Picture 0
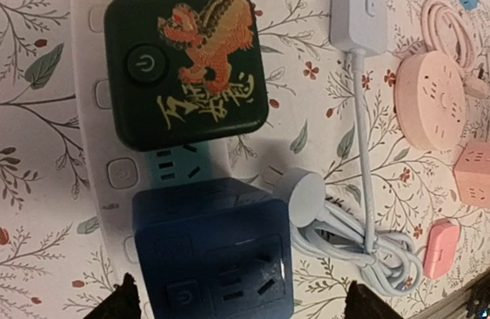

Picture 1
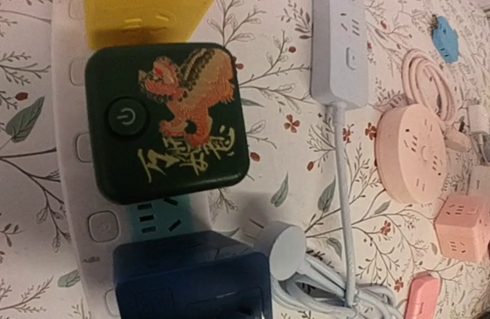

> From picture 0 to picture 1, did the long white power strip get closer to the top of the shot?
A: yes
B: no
B: no
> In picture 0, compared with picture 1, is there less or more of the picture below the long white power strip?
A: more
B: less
A: more
